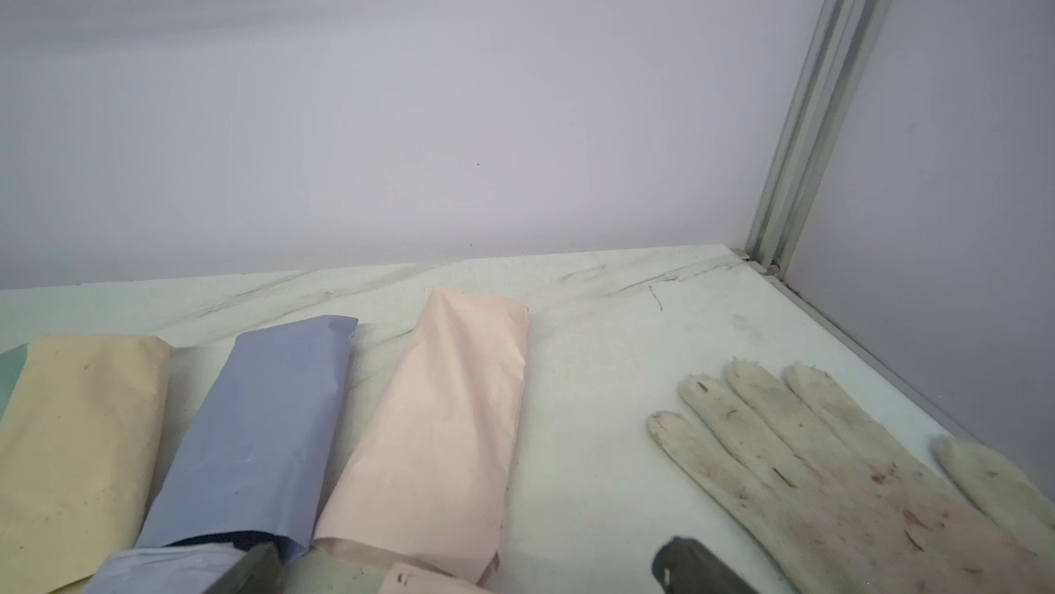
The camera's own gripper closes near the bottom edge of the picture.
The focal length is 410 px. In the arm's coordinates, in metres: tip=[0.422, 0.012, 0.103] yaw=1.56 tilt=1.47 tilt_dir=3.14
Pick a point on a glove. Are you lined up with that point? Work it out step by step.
Glove: at (838, 499)
Where the gripper would land if it went straight down: below the picture
Error right in the picture ~ 0.169 m
Error up in the picture ~ 0.072 m
Picture right, in the arm's axes = (cos(yaw), sin(yaw)) = (cos(1.56), sin(1.56)) = (0.011, 1.000)
Picture up, in the arm's axes = (-sin(yaw), cos(yaw)) = (-1.000, 0.011)
Move = error right * picture right + error up * picture up = 0.169 * (0.011, 1.000) + 0.072 * (-1.000, 0.011) = (-0.070, 0.170) m
New position = tip + move = (0.422, 0.012) + (-0.070, 0.170) = (0.352, 0.182) m
Length of the move = sqrt((-0.070)**2 + 0.170**2) = 0.184 m
Lined up (within 0.02 m)? 0.184 >= 0.02, so no
